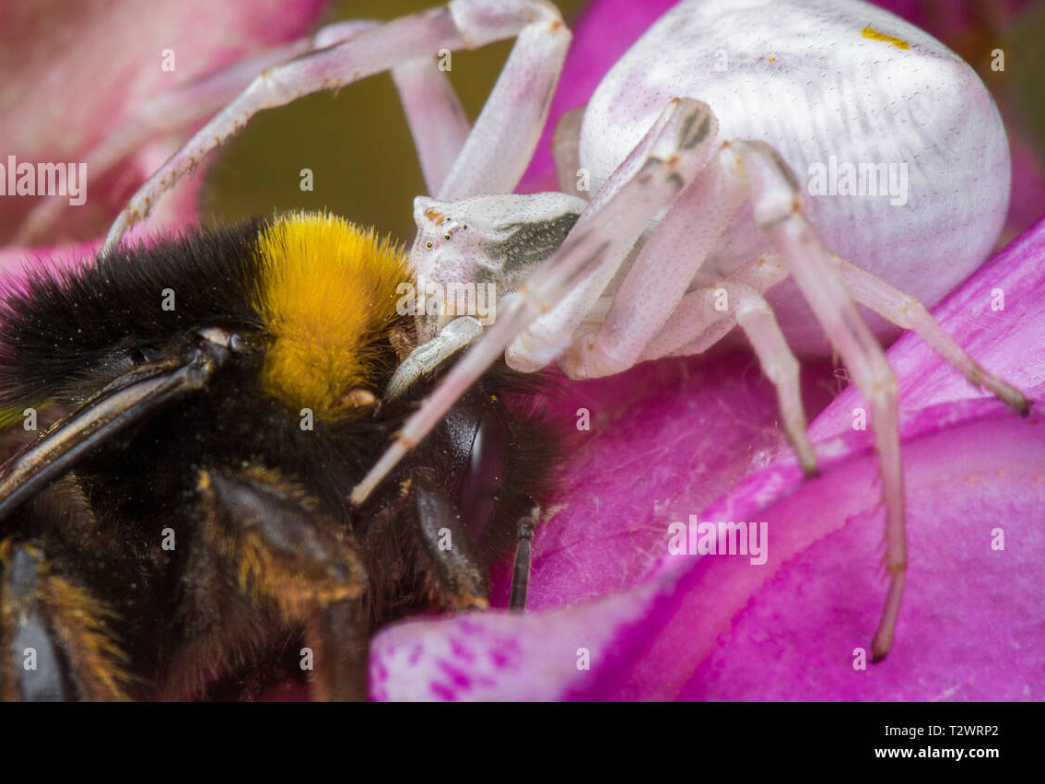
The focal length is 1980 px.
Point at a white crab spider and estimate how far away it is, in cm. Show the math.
Position in the image: (681, 193)
Endpoints: (185, 149), (1004, 214)
Size in pixels = √((1004 - 185)² + (214 - 149)²) = 822 px
True size ≈ 1.2 cm
Depth = focal length · true size / size in pixels = 1980 · 1.2 / 822 = 2.9 cm
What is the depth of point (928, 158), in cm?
2.8
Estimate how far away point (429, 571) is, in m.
0.027
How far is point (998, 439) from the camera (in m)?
0.026
